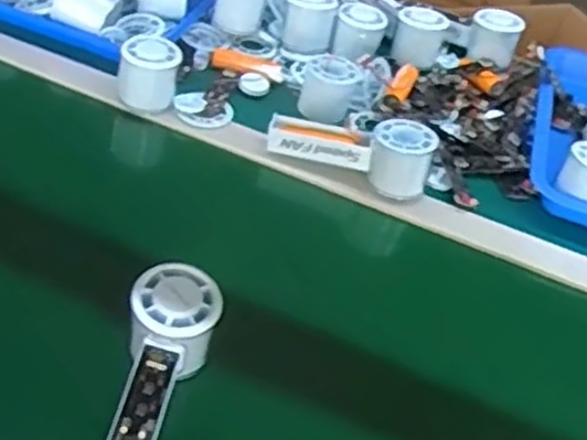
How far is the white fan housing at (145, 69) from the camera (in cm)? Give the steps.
Opposite edges: (149, 34), (149, 114)
Physical size ~ 7.8 cm
Apparent size = 114 - 34 = 80 px
Focal length ~ 800 px
Depth = focal length * physical size / apparent size = 800 * 7.8 / 80 = 78.0 cm
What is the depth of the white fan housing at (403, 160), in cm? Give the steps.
Opposite edges: (402, 118), (402, 202)
Physical size ~ 7.8 cm
Apparent size = 202 - 118 = 84 px
Depth = focal length * physical size / apparent size = 800 * 7.8 / 84 = 74.3 cm
